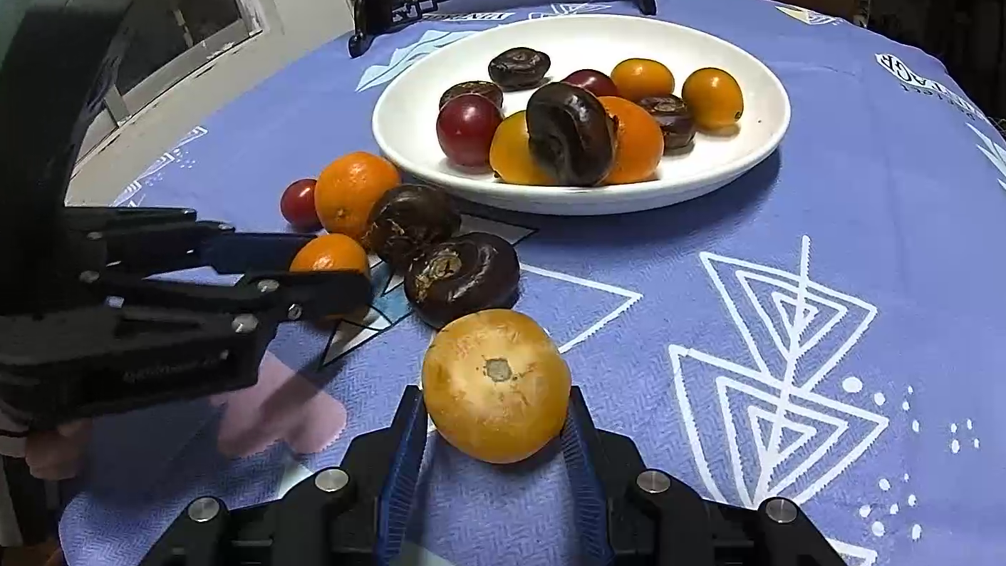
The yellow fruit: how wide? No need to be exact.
Close to 0.04m.
